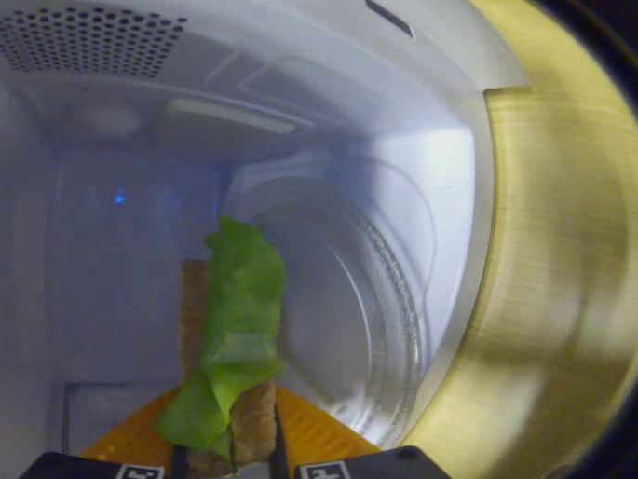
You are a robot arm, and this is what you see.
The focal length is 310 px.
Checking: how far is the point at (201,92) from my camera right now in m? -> Approx. 0.104 m
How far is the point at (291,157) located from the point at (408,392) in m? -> Approx. 0.177 m
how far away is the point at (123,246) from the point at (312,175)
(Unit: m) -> Approx. 0.181 m
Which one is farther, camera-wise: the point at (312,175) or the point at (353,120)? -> The point at (312,175)
